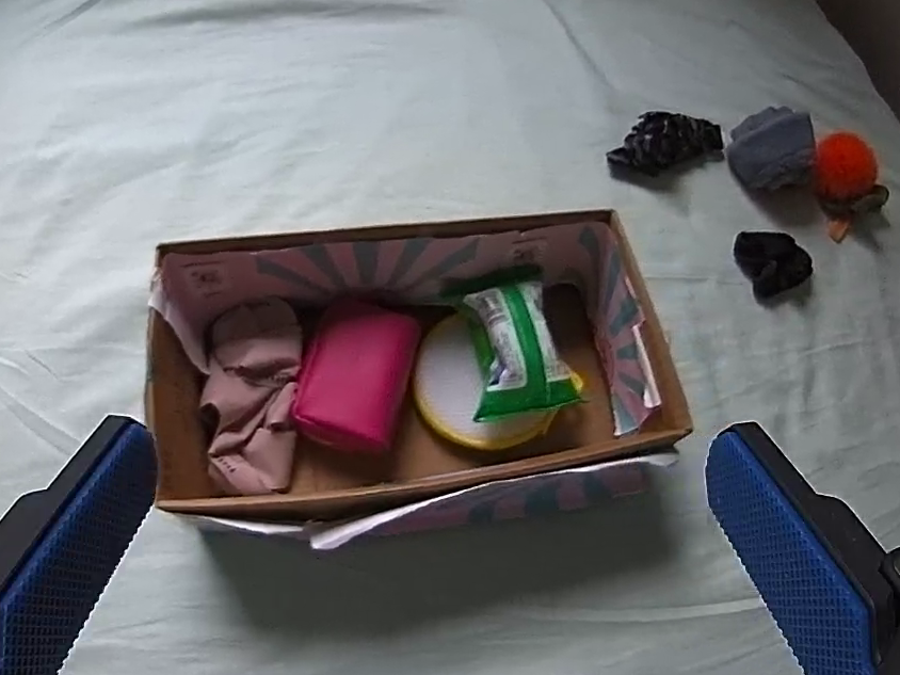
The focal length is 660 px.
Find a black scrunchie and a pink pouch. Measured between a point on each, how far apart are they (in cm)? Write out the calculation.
Black scrunchie: at (773, 263), depth: about 50.2 cm
Pink pouch: at (355, 386), depth: about 41.1 cm
Offset in the image plane: about 34.4 cm
Depth offset = 50.2 - 41.1 = 9.1 cm
Distance = sqrt(offset in the image plane^2 + depth offset^2) = sqrt(34.4^2 + 9.1^2) = 35.6 cm
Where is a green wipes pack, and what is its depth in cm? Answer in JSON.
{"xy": [515, 343], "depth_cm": 41.4}
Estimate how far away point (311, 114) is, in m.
0.584
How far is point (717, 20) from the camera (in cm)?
70.0
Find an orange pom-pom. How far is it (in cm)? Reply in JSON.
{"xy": [846, 167], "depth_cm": 53.0}
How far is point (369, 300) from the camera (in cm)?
46.8
